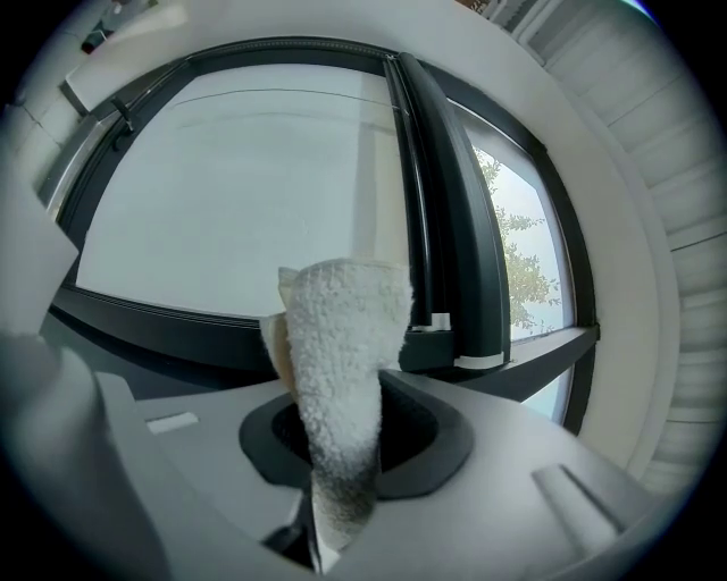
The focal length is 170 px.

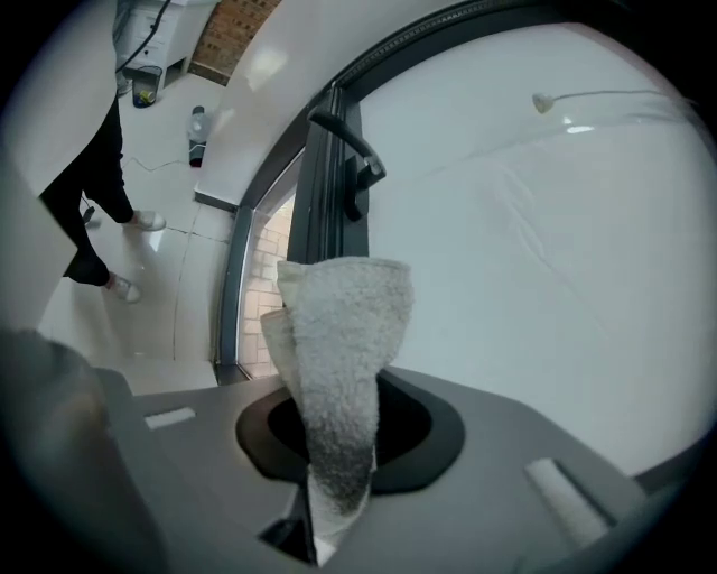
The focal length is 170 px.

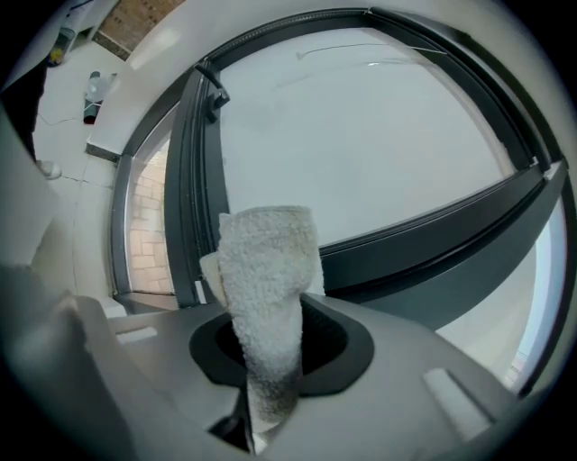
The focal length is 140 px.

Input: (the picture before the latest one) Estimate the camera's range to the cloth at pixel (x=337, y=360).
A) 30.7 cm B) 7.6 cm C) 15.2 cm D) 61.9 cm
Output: B
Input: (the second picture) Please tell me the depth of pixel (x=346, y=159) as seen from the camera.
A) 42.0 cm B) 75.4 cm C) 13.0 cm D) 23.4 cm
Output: D
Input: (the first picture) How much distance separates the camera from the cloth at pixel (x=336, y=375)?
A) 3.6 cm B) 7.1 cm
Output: B
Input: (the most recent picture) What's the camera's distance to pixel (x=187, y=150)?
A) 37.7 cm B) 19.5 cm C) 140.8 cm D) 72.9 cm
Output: B
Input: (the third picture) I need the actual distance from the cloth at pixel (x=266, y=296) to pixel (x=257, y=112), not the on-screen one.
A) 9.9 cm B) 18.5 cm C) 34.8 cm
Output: C
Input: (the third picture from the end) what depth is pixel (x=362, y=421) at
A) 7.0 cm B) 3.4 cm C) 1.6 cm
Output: A
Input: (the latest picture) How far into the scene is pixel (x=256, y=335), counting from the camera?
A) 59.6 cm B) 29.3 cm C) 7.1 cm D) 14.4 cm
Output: C
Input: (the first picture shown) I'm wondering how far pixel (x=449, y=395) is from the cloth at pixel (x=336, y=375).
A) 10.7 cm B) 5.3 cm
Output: B
